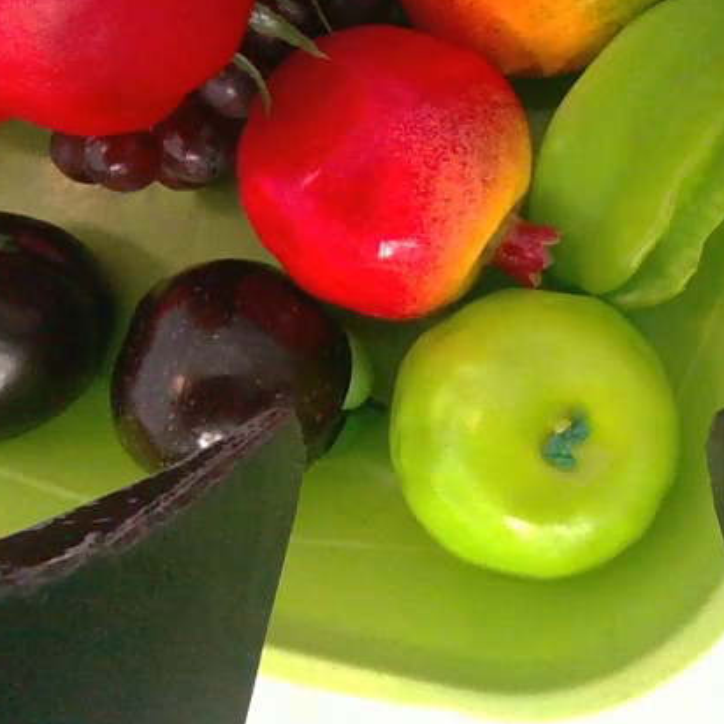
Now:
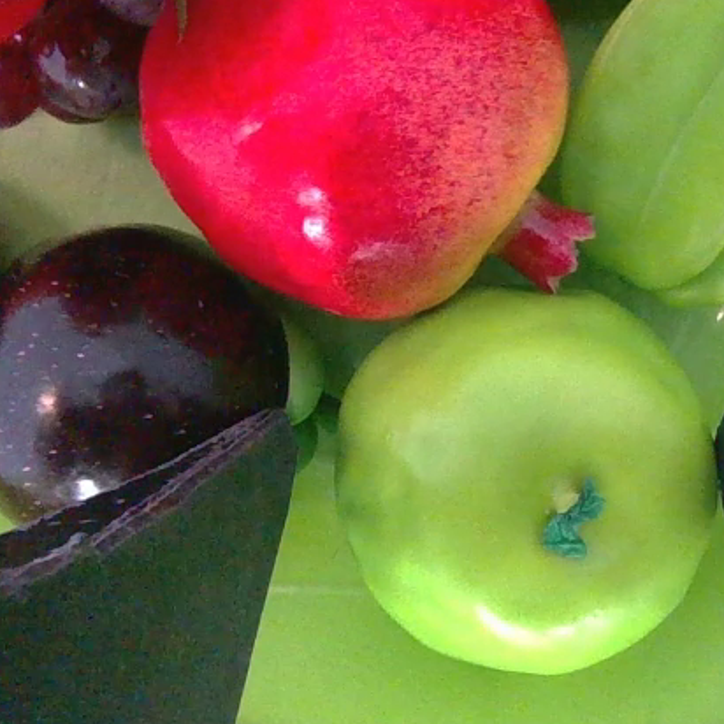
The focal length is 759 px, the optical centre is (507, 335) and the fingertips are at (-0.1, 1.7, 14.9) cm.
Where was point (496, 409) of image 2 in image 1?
[509, 359]
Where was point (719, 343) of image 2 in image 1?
[668, 339]
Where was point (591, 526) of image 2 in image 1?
[580, 446]
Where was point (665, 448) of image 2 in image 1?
[637, 394]
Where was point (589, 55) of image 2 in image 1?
[544, 128]
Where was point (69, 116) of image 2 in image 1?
[178, 183]
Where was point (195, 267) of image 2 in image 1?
[279, 286]
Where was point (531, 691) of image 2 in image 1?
[520, 604]
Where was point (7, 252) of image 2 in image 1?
[129, 289]
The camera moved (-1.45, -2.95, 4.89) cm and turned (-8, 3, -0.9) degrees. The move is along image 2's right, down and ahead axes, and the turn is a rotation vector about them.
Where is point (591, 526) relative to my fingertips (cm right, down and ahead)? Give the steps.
Same point in image 1: (580, 446)
Lens distortion: small
Corrected for the turn = (580, 446) rotated by (8, -3, 0.9) degrees = (539, 340)
Parallax in y = 340 − 526 = -186 px
Pixels from centre = 340 − 335 = 5 px
Depth = (focal length × move down − pixels from centre × move ahead) ÷ parallax = (759 × (-2.95) − 5 × 4.89) ÷ (-186) = (-2239.05 − 24.45) ÷ (-186) = -2263.5 ÷ (-186) = 12.2 cm
Right of the camera = (x − centre x) × depth ÷ focal length = (591 − 507) × 12.2 ÷ 759 = 1.4 cm
Down from the camera = (y − centre y) × depth ÷ focal length = (526 − 335) × 12.2 ÷ 759 = 3.1 cm
Offset = (right, down, depth) − fingertips = (1.4, 3.1, 12.2) − (-0.1, 1.7, 14.9) = (1.5, 1.4, -2.7) cm
Between the fingers? maybe
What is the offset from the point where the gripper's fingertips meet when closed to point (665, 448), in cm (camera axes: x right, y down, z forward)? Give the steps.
Same point in image 1: (637, 394)
Lens distortion: small
Corrected for the turn = (637, 394) rotated by (8, -3, 0.9) degrees = (596, 289)
Parallax in y = 289 − 448 = -159 px
Pixels from centre = 289 − 335 = -46 px
Depth = (focal length × move down − pixels from centre × move ahead) ÷ parallax = (759 × (-2.95) − (-46) × 4.89) ÷ (-159) = (-2239.05 − (-224.94)) ÷ (-159) = -2014.11 ÷ (-159) = 12.7 cm
Right of the camera = (x − centre x) × depth ÷ focal length = (665 − 507) × 12.7 ÷ 759 = 2.6 cm
Down from the camera = (y − centre y) × depth ÷ focal length = (448 − 335) × 12.7 ÷ 759 = 1.9 cm
Offset = (right, down, depth) − fingertips = (2.6, 1.9, 12.7) − (-0.1, 1.7, 14.9) = (2.7, 0.2, -2.2) cm
Between the fingers? maybe
